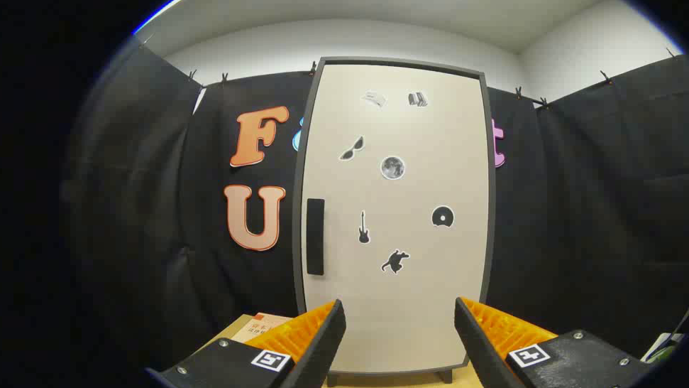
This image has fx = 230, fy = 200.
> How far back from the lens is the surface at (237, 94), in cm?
106.4
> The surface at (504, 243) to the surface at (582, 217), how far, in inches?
18.2
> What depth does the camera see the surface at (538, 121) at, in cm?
95.9
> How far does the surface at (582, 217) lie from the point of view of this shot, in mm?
633
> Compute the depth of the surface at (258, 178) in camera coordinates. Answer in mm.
1003
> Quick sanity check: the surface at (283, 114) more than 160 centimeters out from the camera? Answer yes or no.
No
